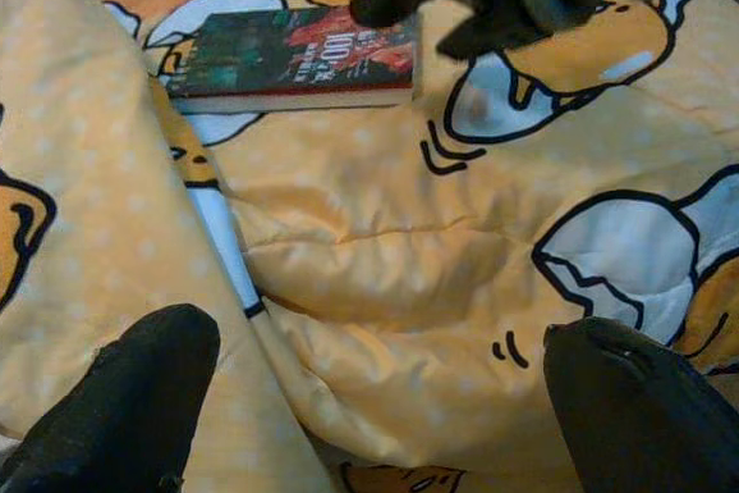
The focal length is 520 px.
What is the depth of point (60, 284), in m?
0.289
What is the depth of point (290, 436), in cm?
29.7
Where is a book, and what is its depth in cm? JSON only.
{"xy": [280, 59], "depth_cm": 41.8}
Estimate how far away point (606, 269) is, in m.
0.327
